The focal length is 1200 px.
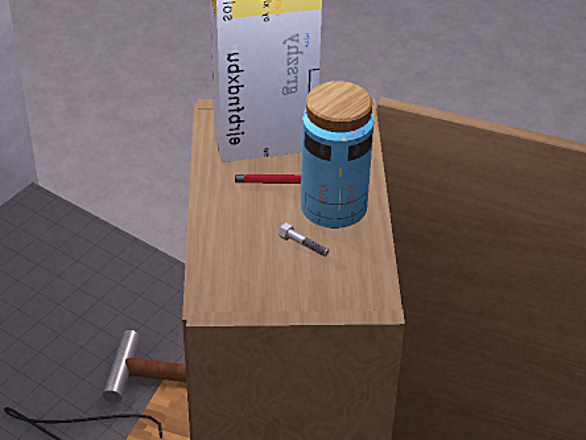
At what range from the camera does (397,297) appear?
1.004 meters

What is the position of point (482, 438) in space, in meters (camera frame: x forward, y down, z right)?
(1.477, 0.268, 0.233)

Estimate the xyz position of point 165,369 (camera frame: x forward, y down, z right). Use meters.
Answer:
(1.665, 0.205, -0.175)

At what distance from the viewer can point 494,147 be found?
46.61 inches

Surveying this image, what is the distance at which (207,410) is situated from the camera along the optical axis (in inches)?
41.32

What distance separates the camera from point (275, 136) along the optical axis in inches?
44.10

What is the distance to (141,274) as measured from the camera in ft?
6.011

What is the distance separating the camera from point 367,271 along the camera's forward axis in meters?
1.026

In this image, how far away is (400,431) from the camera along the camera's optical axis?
5.001ft

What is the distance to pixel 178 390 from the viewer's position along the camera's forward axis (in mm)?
1666

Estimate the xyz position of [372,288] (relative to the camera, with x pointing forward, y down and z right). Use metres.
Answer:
(1.011, 0.058, 0.067)

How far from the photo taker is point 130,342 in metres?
1.697
